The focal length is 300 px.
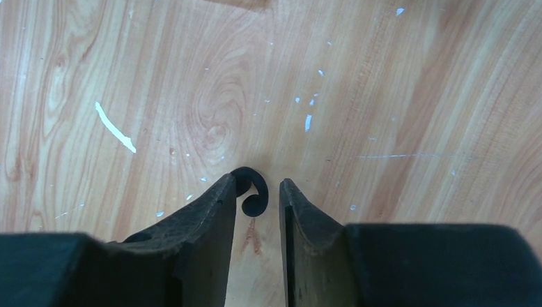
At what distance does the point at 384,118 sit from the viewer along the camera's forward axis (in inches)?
6.16

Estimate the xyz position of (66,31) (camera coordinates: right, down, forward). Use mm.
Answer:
(-108, -64, 154)

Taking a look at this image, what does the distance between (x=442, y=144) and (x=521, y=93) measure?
0.045m

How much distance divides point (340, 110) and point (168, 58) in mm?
94

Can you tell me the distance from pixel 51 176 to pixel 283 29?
156 mm

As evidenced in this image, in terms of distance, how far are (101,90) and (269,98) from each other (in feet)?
0.300

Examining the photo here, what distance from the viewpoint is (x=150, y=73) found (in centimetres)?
15.7

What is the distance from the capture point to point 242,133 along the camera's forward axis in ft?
0.530

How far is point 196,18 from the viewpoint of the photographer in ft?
0.491

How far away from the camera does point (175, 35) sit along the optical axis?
5.98 inches

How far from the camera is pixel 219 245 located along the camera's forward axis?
0.103 metres

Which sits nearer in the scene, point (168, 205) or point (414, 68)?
point (414, 68)

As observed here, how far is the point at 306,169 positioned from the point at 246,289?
83 mm

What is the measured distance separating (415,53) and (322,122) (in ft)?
0.187

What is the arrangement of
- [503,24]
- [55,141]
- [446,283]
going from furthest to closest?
[55,141] → [503,24] → [446,283]

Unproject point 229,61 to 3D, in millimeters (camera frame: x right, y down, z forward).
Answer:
(-21, -48, 153)

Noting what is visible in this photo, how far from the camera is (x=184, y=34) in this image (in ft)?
0.497

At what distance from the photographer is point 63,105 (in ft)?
0.534

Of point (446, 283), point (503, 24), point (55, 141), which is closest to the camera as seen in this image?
point (446, 283)

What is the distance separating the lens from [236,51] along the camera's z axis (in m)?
0.152

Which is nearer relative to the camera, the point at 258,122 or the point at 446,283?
the point at 446,283

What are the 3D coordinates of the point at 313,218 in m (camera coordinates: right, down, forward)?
(0.013, 0.020, 0.092)
